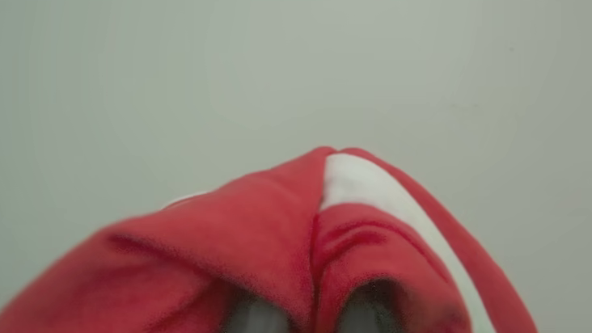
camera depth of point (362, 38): 0.56 m.
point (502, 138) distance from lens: 0.58 m.
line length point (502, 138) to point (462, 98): 0.09 m.
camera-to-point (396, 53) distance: 0.56 m.
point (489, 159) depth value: 0.58 m.
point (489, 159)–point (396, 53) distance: 0.22 m.
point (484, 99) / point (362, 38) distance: 0.21 m.
